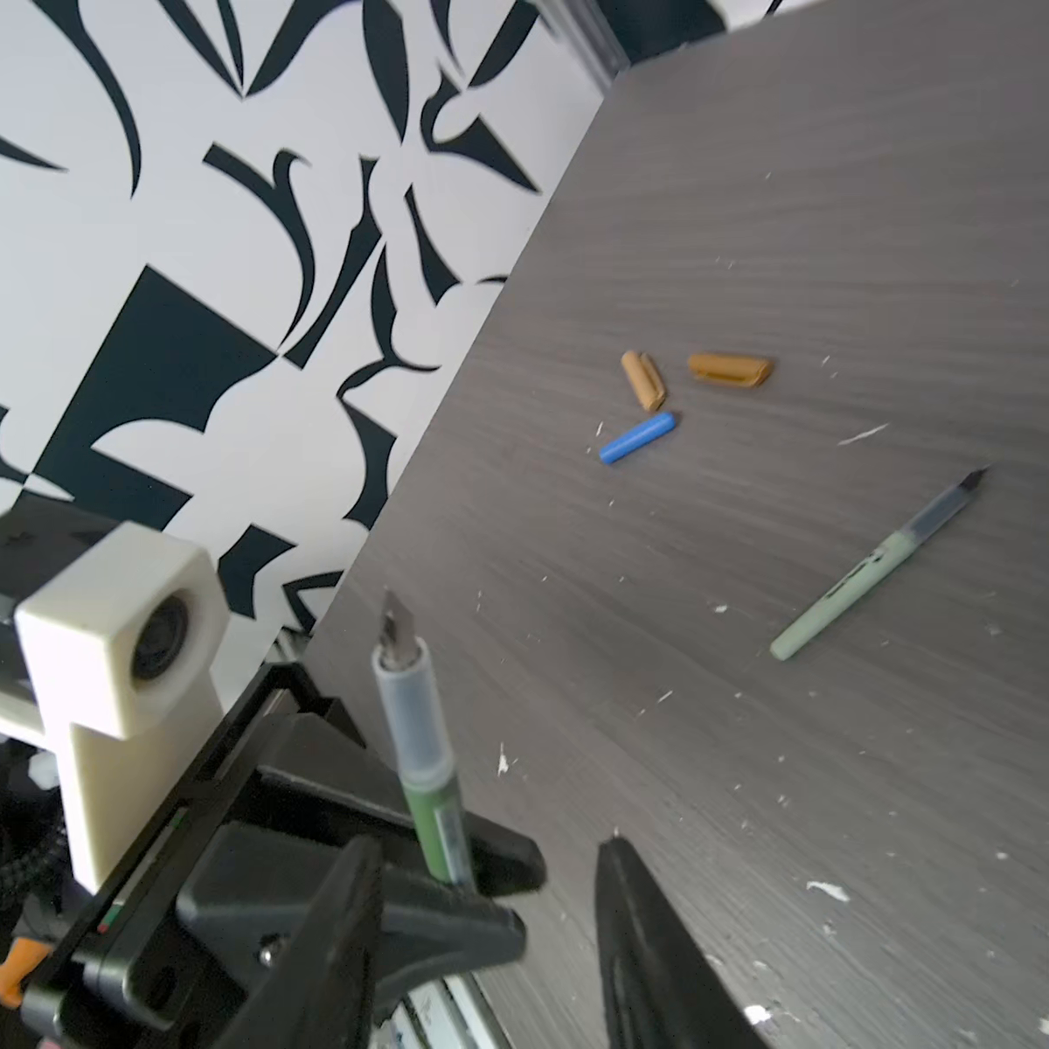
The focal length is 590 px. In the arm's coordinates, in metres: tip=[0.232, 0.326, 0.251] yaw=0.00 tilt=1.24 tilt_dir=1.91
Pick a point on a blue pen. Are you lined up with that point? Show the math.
Blue pen: at (660, 424)
Where the gripper would land if it went straight down: (904, 932)
Offset right in the image ~ -0.042 m
Offset up in the image ~ 0.284 m
Image right, in the arm's axes = (cos(yaw), sin(yaw)) = (cos(0.00), sin(0.00)) = (1.000, 0.000)
Image up, in the arm's axes = (-sin(yaw), cos(yaw)) = (0.000, 1.000)
Move = offset right * image right + offset up * image up = -0.042 * (1.000, 0.000) + 0.284 * (0.000, 1.000) = (-0.042, 0.284) m
Target = tip + move = (0.232, 0.326) + (-0.042, 0.284) = (0.190, 0.610) m
Length of the move = sqrt((-0.042)**2 + 0.284**2) = 0.287 m
Lined up (within 0.02 m)? 0.287 >= 0.02, so no
